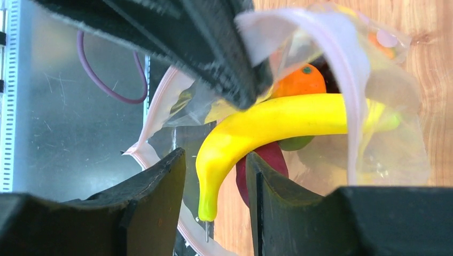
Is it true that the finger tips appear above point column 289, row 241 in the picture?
yes
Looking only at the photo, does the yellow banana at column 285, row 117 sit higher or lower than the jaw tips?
higher
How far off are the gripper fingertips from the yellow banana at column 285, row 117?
roughly 6.0 cm
